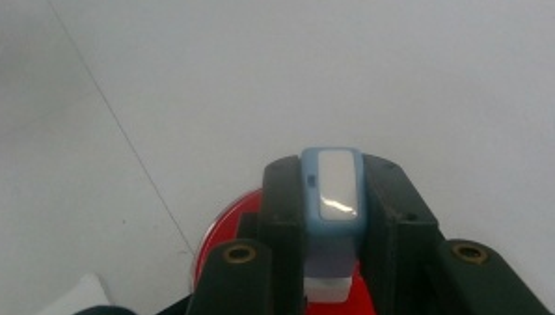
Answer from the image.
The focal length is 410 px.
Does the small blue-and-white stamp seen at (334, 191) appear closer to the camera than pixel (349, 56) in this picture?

yes

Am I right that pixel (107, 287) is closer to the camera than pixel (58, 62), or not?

yes

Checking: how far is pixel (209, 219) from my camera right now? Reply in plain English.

I'd say 17.3 centimeters.

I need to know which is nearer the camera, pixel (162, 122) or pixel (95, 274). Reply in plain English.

Pixel (95, 274) is in front.

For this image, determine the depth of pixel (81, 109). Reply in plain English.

That's 21.5 centimeters.

